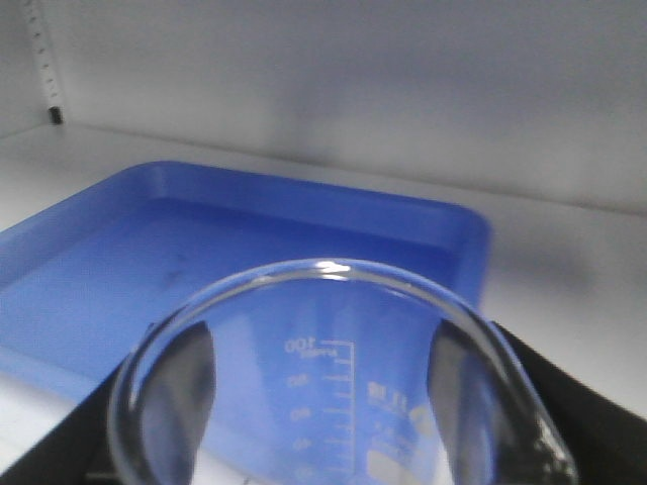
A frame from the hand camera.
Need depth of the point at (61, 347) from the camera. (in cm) Its depth is about 29.7cm.
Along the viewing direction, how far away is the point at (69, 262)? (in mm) 378mm or so.
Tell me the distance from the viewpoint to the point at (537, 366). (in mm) The camera is 86mm from the point at (537, 366).
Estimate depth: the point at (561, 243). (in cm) Somewhere near 41.9cm.
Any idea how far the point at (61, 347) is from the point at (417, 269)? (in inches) Best guess: 9.4in.
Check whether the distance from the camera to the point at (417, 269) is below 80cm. Yes.
